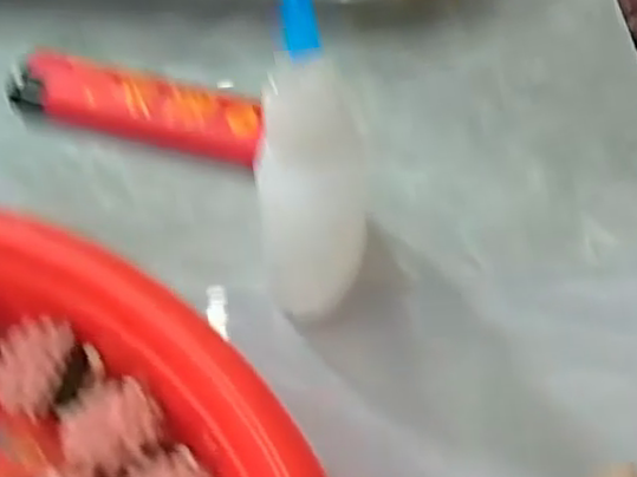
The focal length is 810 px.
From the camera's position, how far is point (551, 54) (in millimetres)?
234

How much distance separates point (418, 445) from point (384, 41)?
0.388ft

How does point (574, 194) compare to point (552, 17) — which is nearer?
point (574, 194)

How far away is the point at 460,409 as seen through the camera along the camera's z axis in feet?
0.578

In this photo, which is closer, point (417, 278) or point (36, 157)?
point (417, 278)

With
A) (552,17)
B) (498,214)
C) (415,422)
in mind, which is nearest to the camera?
(415,422)

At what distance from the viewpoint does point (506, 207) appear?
0.202 metres

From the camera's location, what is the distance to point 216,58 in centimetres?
24.0

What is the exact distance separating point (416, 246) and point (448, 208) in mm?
14

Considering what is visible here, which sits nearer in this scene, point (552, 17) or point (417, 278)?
point (417, 278)

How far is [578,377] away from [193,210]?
99 millimetres

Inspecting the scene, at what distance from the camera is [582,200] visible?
20.3 cm

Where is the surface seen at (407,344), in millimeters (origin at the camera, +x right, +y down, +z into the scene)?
(20, 24, 186)

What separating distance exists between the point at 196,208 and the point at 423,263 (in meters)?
0.058

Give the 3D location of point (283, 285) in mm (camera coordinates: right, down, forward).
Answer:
(-8, 11, 192)

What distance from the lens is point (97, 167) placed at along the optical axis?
8.51 inches

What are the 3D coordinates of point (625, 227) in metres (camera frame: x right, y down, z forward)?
(0.074, -0.003, 0.198)

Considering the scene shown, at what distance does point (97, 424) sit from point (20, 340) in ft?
0.083

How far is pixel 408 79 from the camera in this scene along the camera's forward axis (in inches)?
8.97

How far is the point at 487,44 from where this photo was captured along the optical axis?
23.5cm

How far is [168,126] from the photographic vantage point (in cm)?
21.2

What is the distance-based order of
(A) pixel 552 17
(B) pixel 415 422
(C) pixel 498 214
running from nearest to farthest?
(B) pixel 415 422 < (C) pixel 498 214 < (A) pixel 552 17

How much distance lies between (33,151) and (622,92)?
0.162m
